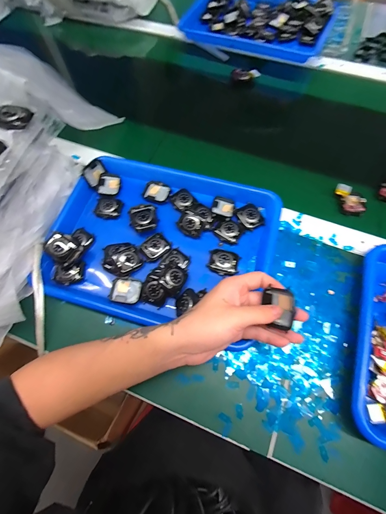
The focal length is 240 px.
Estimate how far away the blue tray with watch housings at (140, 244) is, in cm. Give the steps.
Opposite edges: (31, 273), (281, 206)
True size: about 40.1 cm
Size in pixels = sqrt((281 - 31)^2 + (273 - 206)^2) = 259 px
Distance = focal length * true size / size in pixels = 240 * 40.1 / 259 = 37.2 cm
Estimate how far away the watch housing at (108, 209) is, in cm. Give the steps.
Opposite edges: (95, 207), (122, 207)
True size: about 4.6 cm
Size in pixels = 122 - 95 = 27 px
Distance = focal length * true size / size in pixels = 240 * 4.6 / 27 = 40.9 cm
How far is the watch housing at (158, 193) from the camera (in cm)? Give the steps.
Opposite edges: (143, 192), (170, 192)
True size: about 4.8 cm
Size in pixels = 170 - 143 = 27 px
Distance = focal length * true size / size in pixels = 240 * 4.8 / 27 = 42.7 cm
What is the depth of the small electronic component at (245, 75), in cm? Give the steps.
Opposite edges: (231, 75), (260, 75)
True size: about 6.6 cm
Size in pixels = 260 - 231 = 29 px
Distance = focal length * true size / size in pixels = 240 * 6.6 / 29 = 54.6 cm
